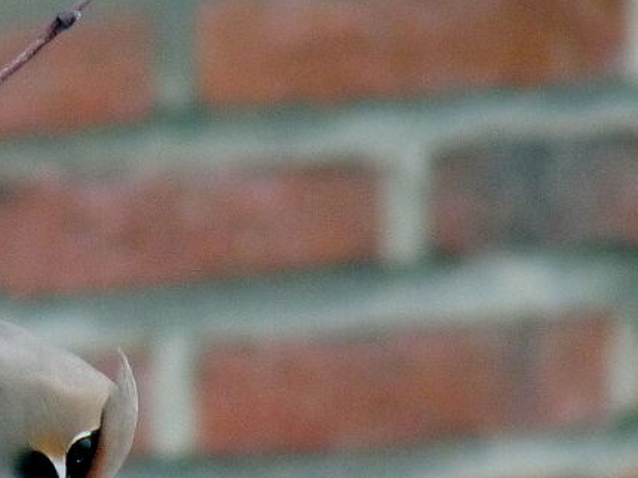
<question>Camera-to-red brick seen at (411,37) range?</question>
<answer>Around 142 centimetres.</answer>
